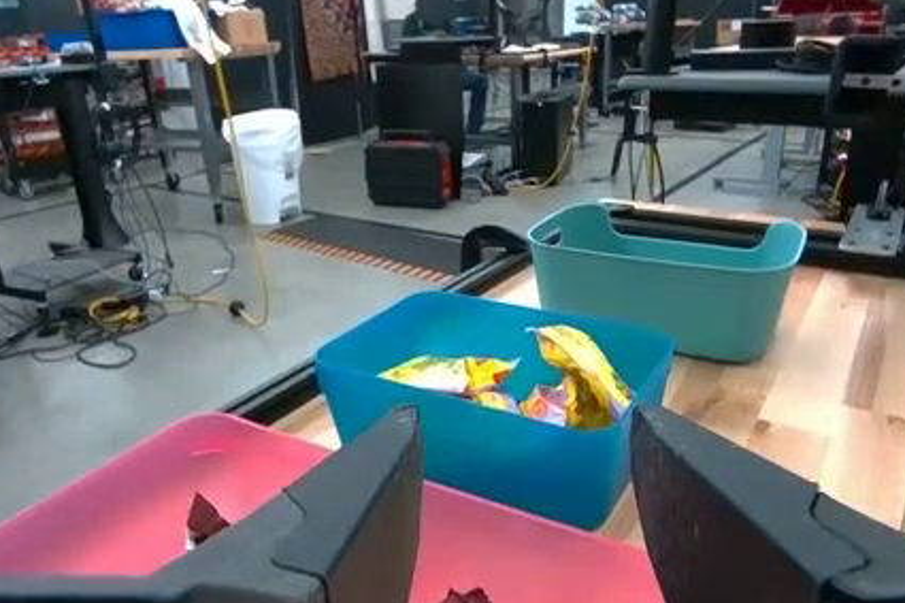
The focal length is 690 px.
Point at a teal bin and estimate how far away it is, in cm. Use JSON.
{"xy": [699, 292], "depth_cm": 48.5}
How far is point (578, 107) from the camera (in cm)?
487.7
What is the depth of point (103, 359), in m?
2.52
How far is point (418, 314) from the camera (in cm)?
47.9
